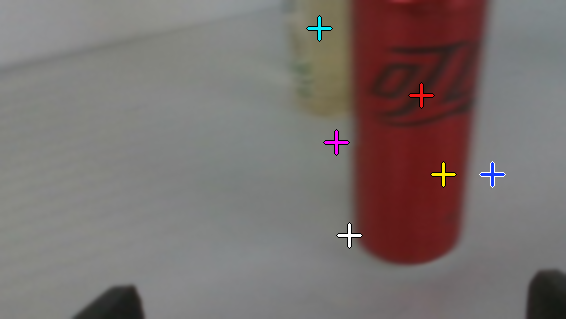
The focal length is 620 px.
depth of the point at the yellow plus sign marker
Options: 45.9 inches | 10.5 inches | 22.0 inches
10.5 inches
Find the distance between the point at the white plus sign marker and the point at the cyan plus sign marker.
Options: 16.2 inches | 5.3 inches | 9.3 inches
5.3 inches
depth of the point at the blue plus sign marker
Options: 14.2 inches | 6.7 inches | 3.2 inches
14.2 inches
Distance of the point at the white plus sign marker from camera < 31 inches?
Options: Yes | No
Yes
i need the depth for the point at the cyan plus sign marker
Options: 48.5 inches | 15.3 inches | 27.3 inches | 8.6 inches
15.3 inches
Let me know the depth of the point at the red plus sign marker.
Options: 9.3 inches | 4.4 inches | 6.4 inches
9.3 inches
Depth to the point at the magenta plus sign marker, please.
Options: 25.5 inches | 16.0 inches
16.0 inches
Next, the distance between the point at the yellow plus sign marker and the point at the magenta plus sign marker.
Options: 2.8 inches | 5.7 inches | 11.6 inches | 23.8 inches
5.7 inches
